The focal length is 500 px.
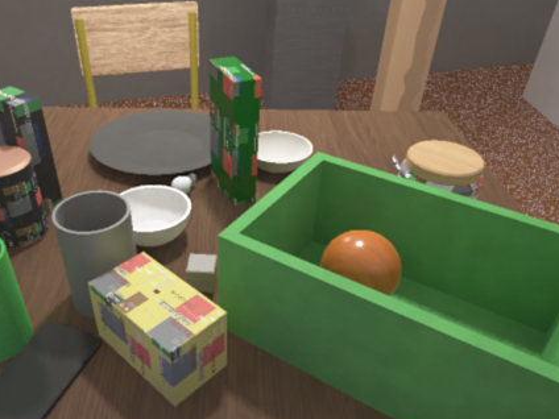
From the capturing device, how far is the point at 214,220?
67.9cm

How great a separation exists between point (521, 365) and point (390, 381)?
0.352ft

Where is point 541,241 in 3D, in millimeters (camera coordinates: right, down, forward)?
(247, 32, 506)

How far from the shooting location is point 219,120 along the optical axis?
2.248 feet

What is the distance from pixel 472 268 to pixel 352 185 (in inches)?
6.07

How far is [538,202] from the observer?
7.977ft

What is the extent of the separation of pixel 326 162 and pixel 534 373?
309 mm

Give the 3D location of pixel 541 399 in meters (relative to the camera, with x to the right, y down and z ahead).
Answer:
(0.180, 0.132, 0.360)

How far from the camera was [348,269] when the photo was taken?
504 mm

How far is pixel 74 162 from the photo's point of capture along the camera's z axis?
78.6cm

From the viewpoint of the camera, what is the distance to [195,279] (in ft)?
1.802

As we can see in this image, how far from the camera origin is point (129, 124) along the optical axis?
0.882m

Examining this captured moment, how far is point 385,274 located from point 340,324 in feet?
0.323

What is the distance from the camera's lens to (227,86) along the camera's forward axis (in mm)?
632

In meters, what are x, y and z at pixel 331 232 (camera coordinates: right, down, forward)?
(0.063, 0.029, 0.629)

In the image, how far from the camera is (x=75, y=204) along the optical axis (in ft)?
1.664
